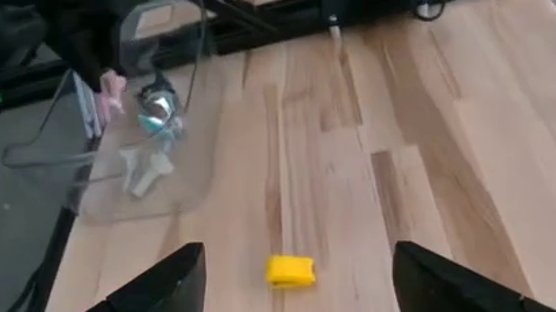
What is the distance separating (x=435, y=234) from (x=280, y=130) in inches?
7.82

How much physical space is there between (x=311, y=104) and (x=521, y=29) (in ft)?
0.79

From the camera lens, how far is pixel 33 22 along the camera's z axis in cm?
34.4

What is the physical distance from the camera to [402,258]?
0.10m

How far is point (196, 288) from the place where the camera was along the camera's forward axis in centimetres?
9.2

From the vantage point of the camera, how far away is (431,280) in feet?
0.28

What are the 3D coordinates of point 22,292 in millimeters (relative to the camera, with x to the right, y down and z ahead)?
(-241, 128, 393)

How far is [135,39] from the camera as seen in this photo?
0.62m

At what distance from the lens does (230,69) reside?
578mm

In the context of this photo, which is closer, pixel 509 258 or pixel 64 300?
pixel 509 258

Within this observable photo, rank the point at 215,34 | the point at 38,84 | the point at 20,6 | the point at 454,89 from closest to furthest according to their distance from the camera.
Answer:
the point at 20,6 → the point at 454,89 → the point at 215,34 → the point at 38,84

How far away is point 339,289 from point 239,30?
39.1 centimetres

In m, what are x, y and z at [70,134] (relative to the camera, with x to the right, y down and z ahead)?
(-0.258, -0.027, 0.535)

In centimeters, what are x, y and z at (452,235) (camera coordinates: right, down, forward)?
(13.8, 6.3, 34.4)

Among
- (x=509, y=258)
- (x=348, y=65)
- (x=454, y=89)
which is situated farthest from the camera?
(x=348, y=65)

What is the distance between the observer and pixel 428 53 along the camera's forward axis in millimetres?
501

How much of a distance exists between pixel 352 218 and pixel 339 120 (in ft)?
0.41

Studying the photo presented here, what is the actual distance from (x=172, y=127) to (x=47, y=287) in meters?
0.20

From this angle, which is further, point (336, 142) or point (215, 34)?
point (215, 34)

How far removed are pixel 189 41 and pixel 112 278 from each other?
1.100 ft

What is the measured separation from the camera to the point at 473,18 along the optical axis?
524mm

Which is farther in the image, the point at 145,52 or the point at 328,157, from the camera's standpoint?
the point at 145,52

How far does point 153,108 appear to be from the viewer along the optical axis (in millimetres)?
544
